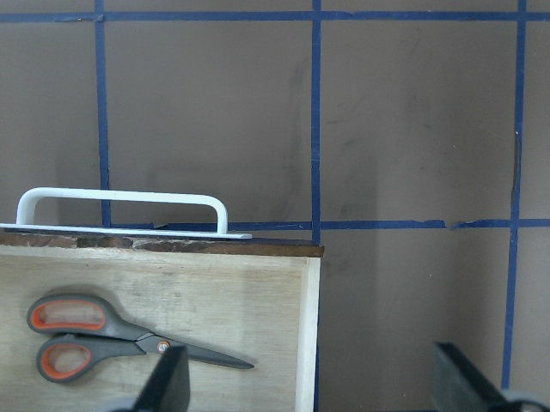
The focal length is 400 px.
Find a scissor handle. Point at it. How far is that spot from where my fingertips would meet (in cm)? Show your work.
Where the fingertips would meet: at (306, 352), depth ≈ 16.0 cm
Scissor handle: at (65, 312), depth ≈ 34.5 cm
Ahead = object depth − fingertip depth = 34.5 − 16.0 = 18.5 cm
Right of the fingertips ≈ -19.7 cm
Down from the fingertips ≈ 3.5 cm
Straight-line distance = √(ahead² + right² + down²) = √(18.5² + (-19.7)² + 3.5²) = 27.3 cm
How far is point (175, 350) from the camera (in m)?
0.139
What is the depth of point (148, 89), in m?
0.455
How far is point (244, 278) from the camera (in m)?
0.356
